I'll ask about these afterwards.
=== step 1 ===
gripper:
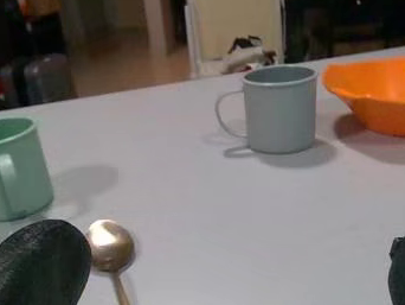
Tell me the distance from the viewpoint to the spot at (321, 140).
approx. 54.7 cm
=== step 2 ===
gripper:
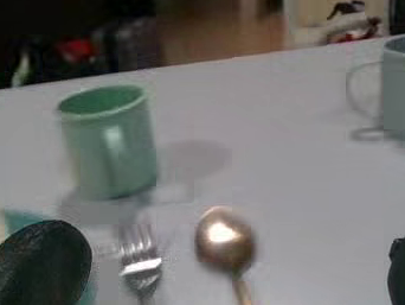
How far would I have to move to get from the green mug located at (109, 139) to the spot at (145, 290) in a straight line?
approx. 13.2 cm
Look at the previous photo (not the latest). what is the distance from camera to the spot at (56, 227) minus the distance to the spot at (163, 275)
approx. -25.8 cm
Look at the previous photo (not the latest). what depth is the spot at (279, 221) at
approx. 40.2 cm
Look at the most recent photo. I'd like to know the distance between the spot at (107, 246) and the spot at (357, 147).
approx. 24.6 cm
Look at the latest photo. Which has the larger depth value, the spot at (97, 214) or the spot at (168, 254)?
the spot at (97, 214)
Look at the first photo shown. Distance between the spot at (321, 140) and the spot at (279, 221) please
approx. 17.6 cm
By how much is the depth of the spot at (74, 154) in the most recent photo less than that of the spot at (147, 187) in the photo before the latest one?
8.1 cm
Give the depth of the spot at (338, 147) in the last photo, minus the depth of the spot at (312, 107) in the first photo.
-6.8 cm
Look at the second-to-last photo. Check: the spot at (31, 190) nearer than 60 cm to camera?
yes
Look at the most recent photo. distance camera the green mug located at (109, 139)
approx. 38.1 cm
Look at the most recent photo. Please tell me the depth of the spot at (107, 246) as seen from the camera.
approx. 34.9 cm
